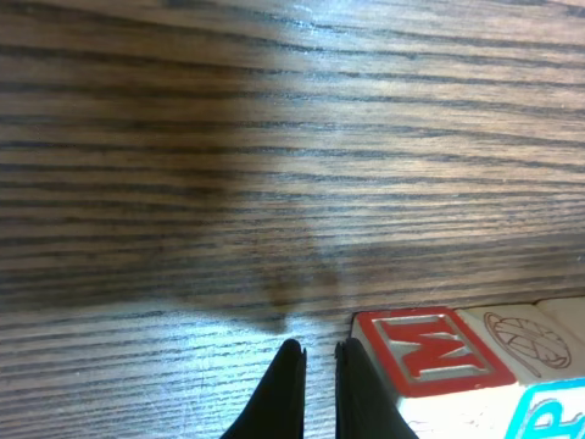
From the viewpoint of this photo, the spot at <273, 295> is 9.9 cm away.
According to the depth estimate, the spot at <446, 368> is 8.8 cm from the camera.
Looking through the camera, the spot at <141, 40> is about 7.3 cm away.
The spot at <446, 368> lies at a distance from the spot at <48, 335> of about 9.1 cm.
